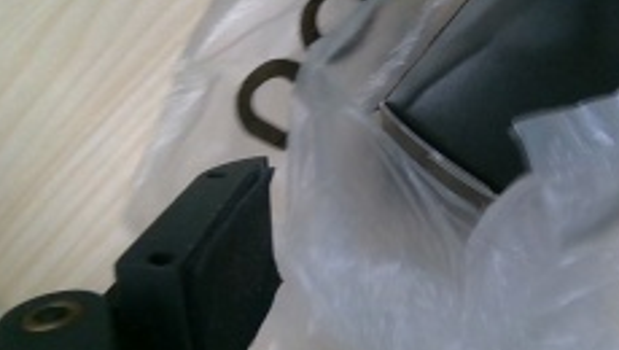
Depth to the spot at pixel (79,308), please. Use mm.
Roughly 76 millimetres
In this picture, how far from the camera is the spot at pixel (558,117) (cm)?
Roughly 16.0 centimetres
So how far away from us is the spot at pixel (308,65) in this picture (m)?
Roughly 0.214 metres
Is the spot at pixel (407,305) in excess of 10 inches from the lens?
No
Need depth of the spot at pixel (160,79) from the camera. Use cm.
Roughly 23.4 centimetres
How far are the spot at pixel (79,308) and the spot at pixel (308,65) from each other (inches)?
Roughly 5.9 inches
